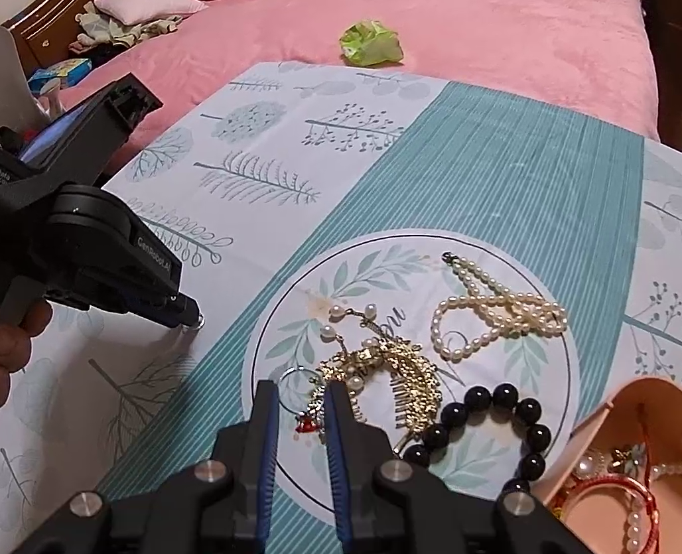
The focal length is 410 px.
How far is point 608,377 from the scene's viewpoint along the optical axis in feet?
0.655

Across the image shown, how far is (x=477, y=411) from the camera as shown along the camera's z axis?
20.0 cm

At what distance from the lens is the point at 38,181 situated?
0.117 metres

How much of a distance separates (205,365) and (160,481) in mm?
82

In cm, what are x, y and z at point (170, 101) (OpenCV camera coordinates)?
(-39.2, -42.0, 83.4)

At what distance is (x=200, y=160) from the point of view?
401mm

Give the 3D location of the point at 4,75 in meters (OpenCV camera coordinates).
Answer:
(-1.015, -0.646, 0.814)

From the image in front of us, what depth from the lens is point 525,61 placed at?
0.676 metres

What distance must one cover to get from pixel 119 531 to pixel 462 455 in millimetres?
177

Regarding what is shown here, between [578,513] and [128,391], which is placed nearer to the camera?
[578,513]

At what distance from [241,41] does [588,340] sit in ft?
3.735

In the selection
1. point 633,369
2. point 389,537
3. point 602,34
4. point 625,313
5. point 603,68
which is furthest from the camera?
point 602,34

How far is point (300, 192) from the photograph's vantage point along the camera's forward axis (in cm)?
33.6

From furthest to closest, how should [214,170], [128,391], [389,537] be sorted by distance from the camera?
1. [214,170]
2. [128,391]
3. [389,537]

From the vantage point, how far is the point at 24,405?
0.247 metres

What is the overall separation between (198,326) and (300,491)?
13.5 cm

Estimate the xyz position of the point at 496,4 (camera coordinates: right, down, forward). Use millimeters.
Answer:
(479, -796, 937)

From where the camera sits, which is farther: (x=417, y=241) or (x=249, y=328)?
(x=417, y=241)

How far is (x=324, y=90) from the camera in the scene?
44.6 centimetres

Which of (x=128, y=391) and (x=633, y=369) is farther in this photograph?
(x=128, y=391)

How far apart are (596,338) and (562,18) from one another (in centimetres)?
109.3

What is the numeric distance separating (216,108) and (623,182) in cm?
46.6

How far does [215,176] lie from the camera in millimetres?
375
